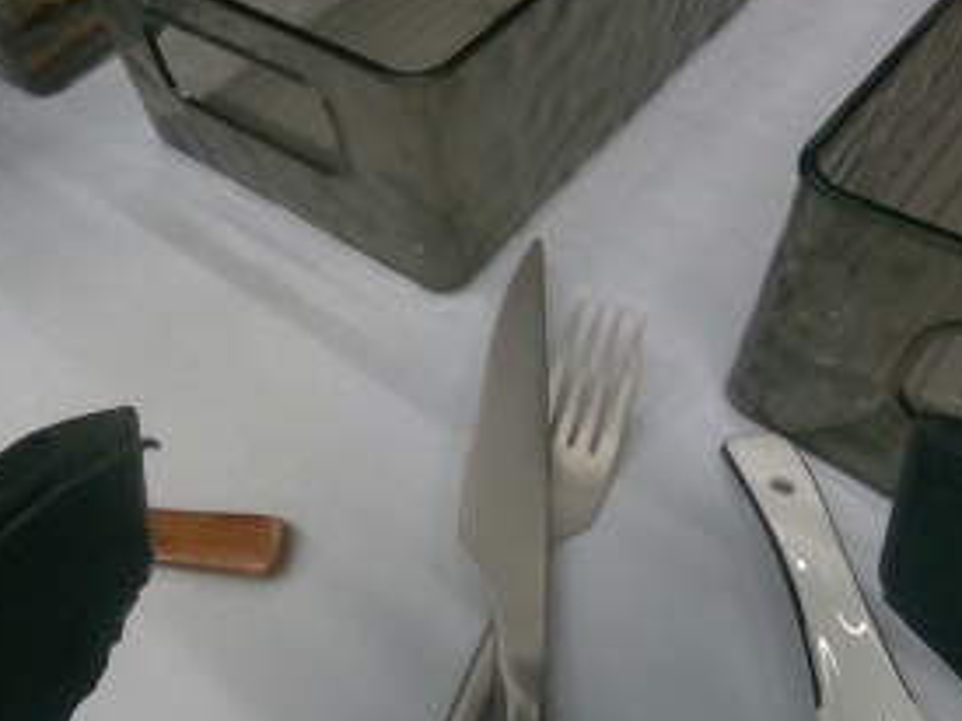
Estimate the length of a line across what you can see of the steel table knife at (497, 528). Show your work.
Real size ≈ 1.9 cm
Edges: (463, 528), (543, 528)
Apparent size = 543 - 463 = 80 px
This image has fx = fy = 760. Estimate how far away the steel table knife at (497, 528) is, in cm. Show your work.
Distance = focal length * real size / apparent size = 760 * 1.9 / 80 = 18.1 cm
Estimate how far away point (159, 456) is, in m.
0.213
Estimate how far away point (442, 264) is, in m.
0.224
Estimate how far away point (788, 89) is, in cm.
27.2
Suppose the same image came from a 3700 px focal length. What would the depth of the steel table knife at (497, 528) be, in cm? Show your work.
Distance = focal length * real size / apparent size = 3700 * 1.9 / 80 = 87.9 cm
